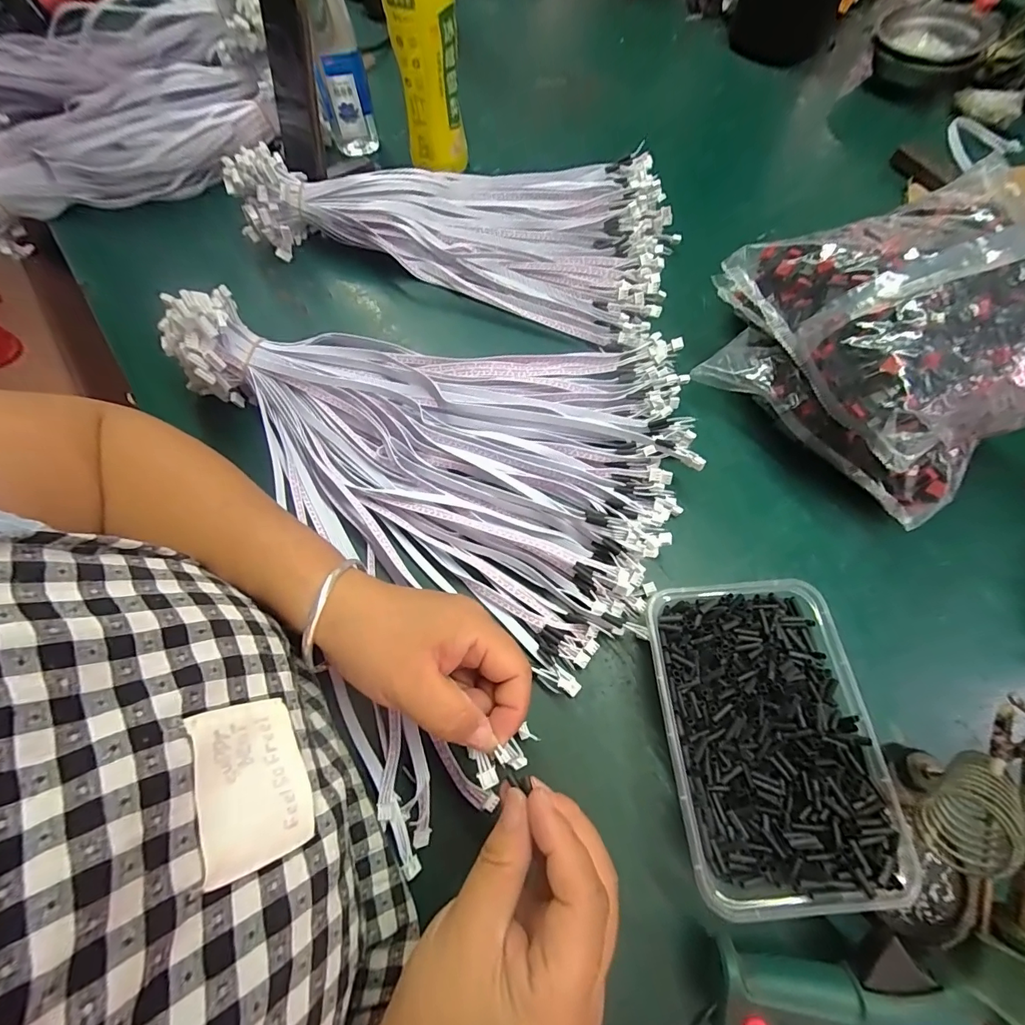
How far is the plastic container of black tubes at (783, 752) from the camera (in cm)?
26.5
